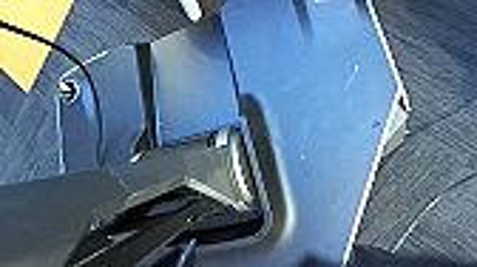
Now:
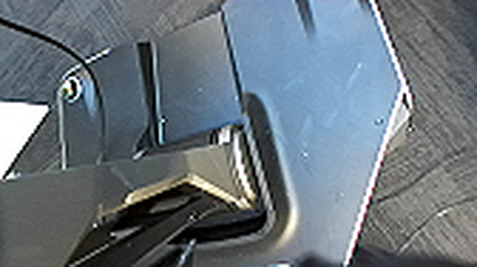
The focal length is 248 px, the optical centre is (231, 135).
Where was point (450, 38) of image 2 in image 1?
[421, 43]
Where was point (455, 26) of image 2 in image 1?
[422, 31]
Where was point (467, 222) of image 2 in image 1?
out of view
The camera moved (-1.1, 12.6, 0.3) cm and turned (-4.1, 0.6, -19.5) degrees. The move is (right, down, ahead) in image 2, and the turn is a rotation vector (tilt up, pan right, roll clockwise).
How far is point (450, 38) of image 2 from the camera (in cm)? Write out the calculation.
Same point in image 1: (421, 43)
Lens distortion: small
With the camera's turn undone = (421, 43) rotated by (4.1, -0.6, 19.5) degrees = (444, 94)
Shift in y = 94 - 38 = 56 px
Pixels from centre = 94 - 135 = -41 px
Depth = (focal length · move down - pixels from centre · move ahead) / shift = (248 · 12.6 - (-41) · 0.3) / 56 = (3124.8 - (-12.3)) / 56 = 3137.1 / 56 = 56.0 cm
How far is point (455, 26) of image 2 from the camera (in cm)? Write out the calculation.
Same point in image 1: (422, 31)
Lens distortion: small
With the camera's turn undone = (422, 31) rotated by (4.1, -0.6, 19.5) degrees = (449, 82)
Shift in y = 82 - 26 = 56 px
Pixels from centre = 82 - 135 = -53 px
Depth = (focal length · move down - pixels from centre · move ahead) / shift = (248 · 12.6 - (-53) · 0.3) / 56 = (3124.8 - (-15.9)) / 56 = 3140.7 / 56 = 56.1 cm
